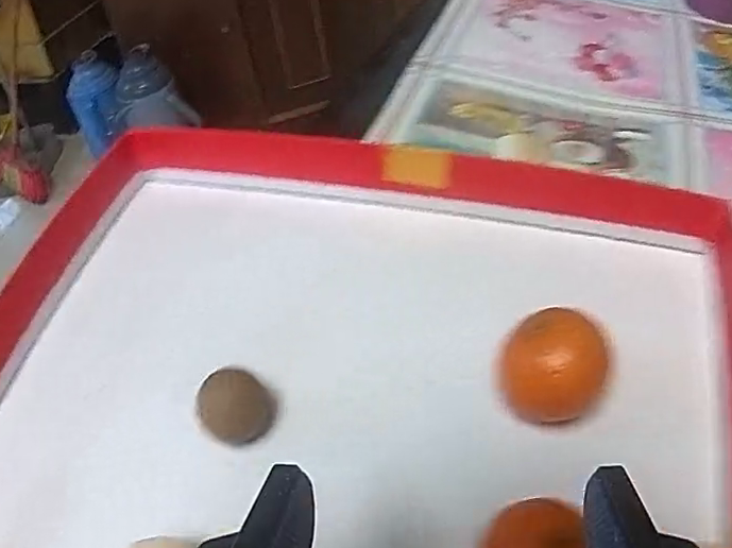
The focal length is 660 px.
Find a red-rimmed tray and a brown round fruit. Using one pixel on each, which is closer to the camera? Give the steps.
Red-rimmed tray: at (23, 272), depth ≈ 21.0 cm
Brown round fruit: at (236, 404), depth ≈ 18.5 cm
Compare the depths: 18.5 < 21.0
Closer: brown round fruit
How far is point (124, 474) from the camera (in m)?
0.185
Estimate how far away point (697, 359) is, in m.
0.219
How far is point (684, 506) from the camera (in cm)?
18.3
